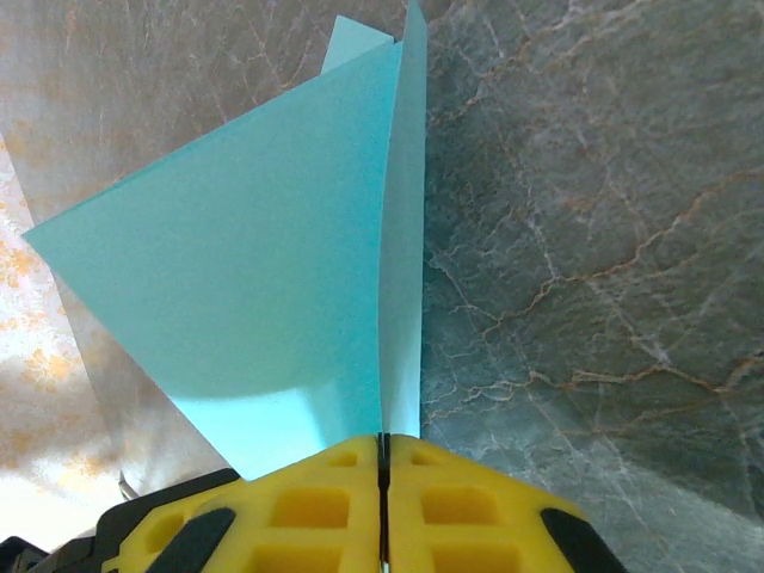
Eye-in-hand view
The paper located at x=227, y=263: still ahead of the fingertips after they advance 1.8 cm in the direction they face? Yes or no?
Yes
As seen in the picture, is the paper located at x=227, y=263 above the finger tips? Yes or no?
Yes
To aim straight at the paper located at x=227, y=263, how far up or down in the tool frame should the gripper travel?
2.5 cm up
